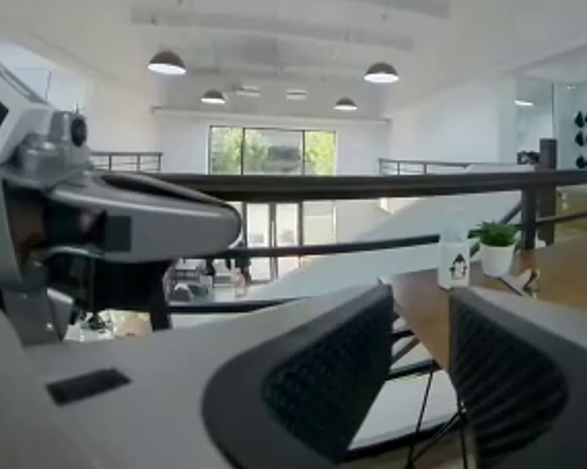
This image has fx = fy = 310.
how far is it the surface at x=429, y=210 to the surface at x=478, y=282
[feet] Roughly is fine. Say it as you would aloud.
Six feet
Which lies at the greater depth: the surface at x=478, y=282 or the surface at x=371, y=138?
The surface at x=371, y=138
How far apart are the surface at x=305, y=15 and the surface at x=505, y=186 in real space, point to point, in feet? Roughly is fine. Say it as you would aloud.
Sixteen feet
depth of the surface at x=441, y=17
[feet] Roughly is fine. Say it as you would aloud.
Twelve feet
